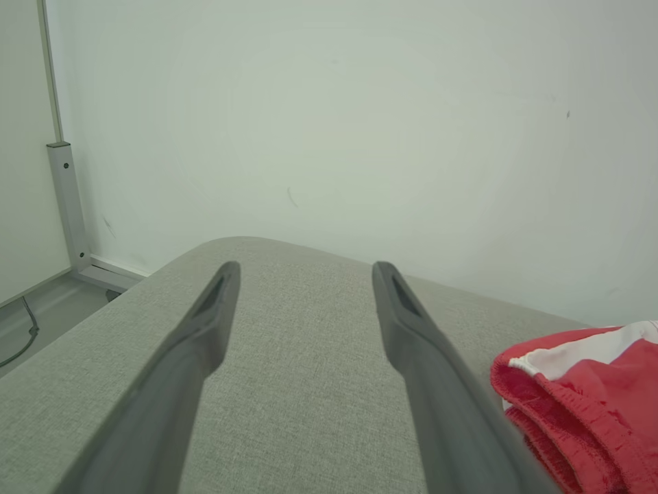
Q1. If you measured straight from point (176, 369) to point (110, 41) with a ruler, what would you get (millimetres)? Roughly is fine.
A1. 735

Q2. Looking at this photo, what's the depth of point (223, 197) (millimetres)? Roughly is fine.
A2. 633

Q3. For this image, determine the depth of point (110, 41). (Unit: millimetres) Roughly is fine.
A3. 556

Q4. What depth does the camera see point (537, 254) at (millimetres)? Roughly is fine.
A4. 554

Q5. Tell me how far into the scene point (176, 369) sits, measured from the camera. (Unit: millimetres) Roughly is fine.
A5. 66

